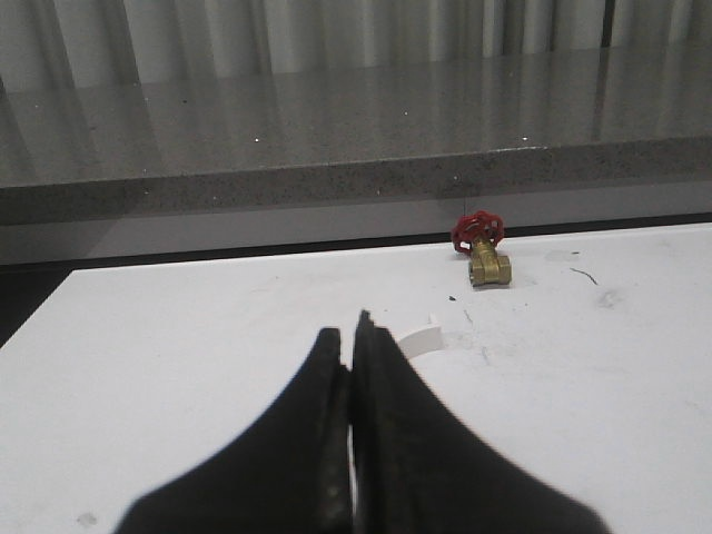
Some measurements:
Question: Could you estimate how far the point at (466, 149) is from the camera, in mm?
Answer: 557 mm

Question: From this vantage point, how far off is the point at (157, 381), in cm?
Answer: 40.8 cm

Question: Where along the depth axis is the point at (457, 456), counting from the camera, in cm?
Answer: 7.2 cm

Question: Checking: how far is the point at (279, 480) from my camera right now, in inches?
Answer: 2.6 in

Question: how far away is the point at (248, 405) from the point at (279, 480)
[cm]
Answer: 33.0 cm

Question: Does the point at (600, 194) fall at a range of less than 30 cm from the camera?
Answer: no

